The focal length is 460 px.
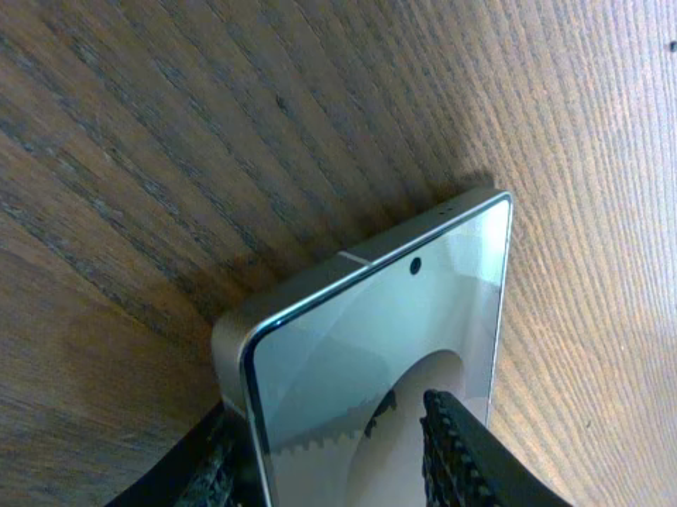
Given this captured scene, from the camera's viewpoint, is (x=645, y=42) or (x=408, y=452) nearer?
(x=408, y=452)

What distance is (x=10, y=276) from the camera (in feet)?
0.223

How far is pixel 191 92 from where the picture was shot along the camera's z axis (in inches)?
2.86

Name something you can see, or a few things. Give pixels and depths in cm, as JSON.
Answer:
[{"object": "phone", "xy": [381, 338], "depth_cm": 8.9}]

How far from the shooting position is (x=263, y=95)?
7.9 centimetres

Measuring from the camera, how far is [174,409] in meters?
0.090

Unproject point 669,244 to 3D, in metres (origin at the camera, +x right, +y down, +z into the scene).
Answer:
(0.144, -0.004, 0.194)

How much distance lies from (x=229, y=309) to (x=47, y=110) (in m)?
0.044

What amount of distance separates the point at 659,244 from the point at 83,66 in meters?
0.213

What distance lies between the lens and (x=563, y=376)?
18.0cm

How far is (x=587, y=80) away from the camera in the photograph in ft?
0.412

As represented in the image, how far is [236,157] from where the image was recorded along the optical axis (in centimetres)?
8.0

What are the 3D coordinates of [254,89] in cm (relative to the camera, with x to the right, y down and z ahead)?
(-1.4, -2.8, 7.8)

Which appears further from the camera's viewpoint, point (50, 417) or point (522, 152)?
point (522, 152)

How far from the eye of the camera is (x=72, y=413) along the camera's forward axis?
0.262ft

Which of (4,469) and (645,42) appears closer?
(4,469)
